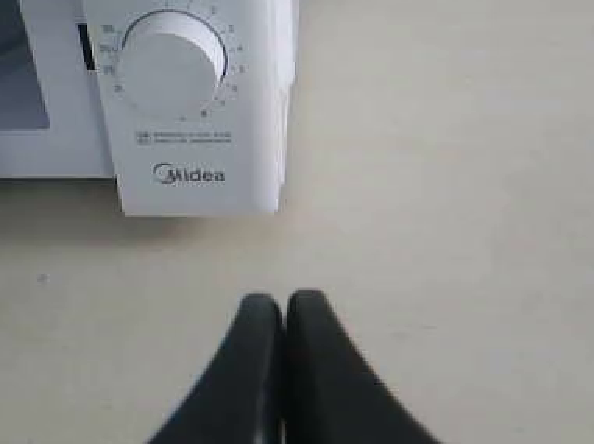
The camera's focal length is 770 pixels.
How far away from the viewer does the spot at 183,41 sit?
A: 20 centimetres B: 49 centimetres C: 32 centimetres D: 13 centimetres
C
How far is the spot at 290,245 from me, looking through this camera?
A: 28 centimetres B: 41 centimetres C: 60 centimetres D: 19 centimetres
B
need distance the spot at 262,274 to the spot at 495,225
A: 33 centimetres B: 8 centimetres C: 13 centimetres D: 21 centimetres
C
